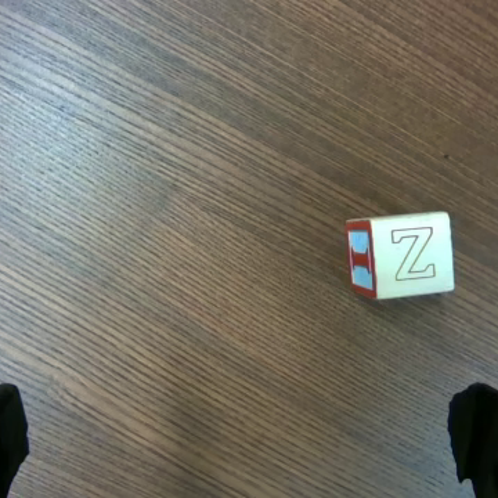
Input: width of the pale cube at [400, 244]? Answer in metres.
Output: 0.039 metres.
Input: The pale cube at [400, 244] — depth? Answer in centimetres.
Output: 16.3 centimetres.
